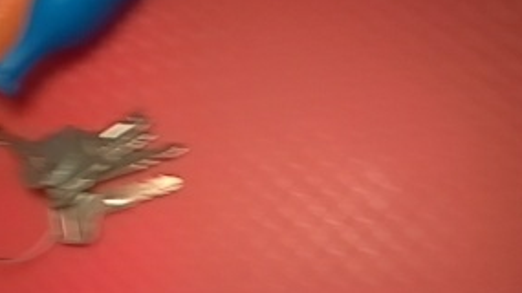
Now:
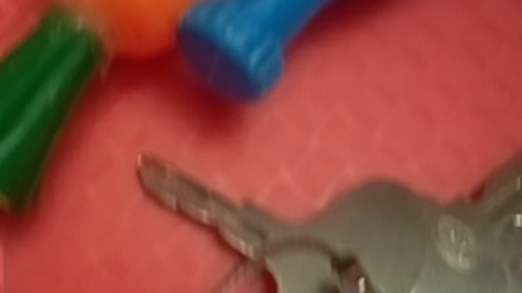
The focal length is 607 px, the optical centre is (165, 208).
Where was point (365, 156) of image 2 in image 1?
[70, 117]
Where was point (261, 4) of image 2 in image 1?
[6, 64]
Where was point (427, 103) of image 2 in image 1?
[98, 94]
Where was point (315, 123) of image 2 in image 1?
[53, 106]
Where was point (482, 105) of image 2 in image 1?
[121, 93]
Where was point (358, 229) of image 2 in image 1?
[55, 144]
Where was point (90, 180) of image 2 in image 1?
out of view
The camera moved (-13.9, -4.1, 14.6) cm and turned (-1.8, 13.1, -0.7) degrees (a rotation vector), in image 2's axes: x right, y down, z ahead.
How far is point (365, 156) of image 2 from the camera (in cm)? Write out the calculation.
Match in image 1: (70, 117)
Lens distortion: small
Corrected for the turn = (70, 117) rotated by (1.8, -13.1, 0.7) degrees = (-80, 89)
Shift in x = -80 − 365 = -445 px
Pixels from centre = -80 − 165 = -245 px
Depth = (focal length × move right − pixels from centre × move ahead) ÷ shift = (607 × (-13.9) − (-245) × 14.6) ÷ (-445) = (-8437.3 − (-3577)) ÷ (-445) = -4860.3 ÷ (-445) = 10.9 cm
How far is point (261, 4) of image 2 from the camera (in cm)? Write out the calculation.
Match in image 1: (6, 64)
Lens distortion: small
Corrected for the turn = (6, 64) rotated by (1.8, -13.1, 0.7) degrees = (-155, 26)
Shift in x = -155 − 261 = -416 px
Pixels from centre = -155 − 165 = -320 px
Depth = (focal length × move right − pixels from centre × move ahead) ÷ shift = (607 × (-13.9) − (-320) × 14.6) ÷ (-416) = (-8437.3 − (-4672)) ÷ (-416) = -3765.3 ÷ (-416) = 9.1 cm
